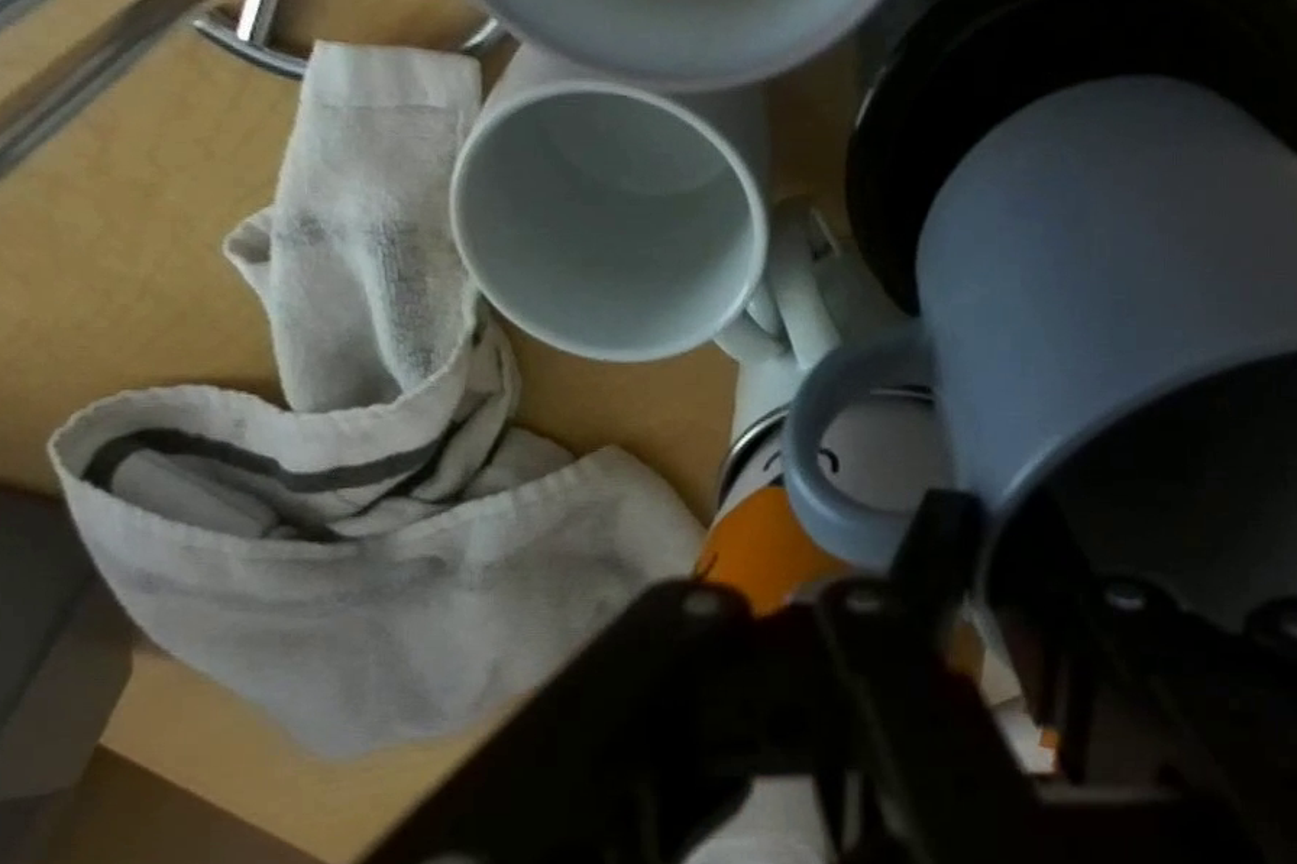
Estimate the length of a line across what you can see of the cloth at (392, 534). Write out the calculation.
Real span ≈ 20.2 cm
Opposite edges: (242, 224), (480, 715)
Apparent span = sqrt((480 - 242)^2 + (715 - 224)^2) = 546 px
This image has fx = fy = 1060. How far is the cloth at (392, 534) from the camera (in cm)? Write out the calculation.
Depth = focal length * real span / apparent span = 1060 * 20.2 / 546 = 39.2 cm
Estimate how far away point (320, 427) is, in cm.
35.4
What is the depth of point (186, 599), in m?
0.38
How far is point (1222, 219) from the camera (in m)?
0.15
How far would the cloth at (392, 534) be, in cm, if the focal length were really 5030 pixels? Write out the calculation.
Depth = focal length * real span / apparent span = 5030 * 20.2 / 546 = 186.1 cm
